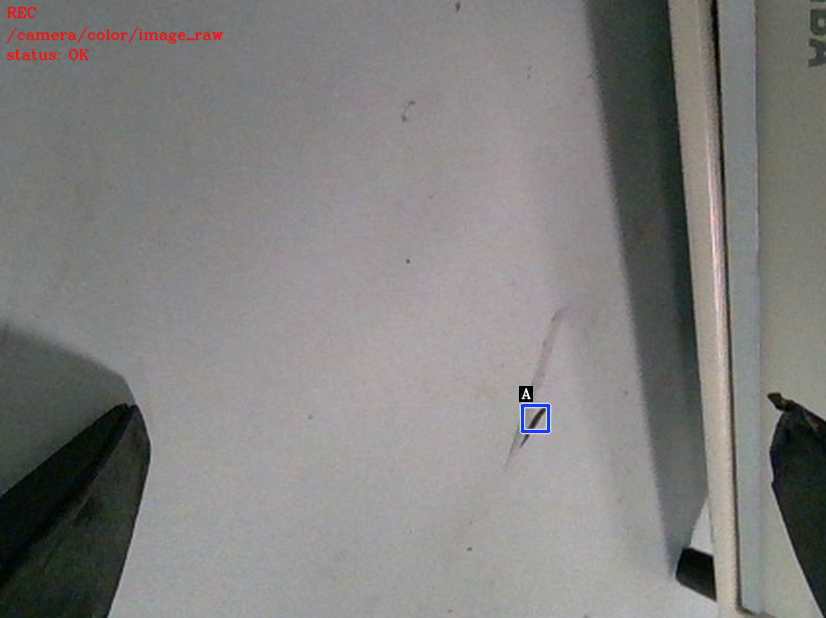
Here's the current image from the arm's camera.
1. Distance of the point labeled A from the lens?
190 mm
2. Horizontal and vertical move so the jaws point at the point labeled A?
32 mm right, 61 mm down
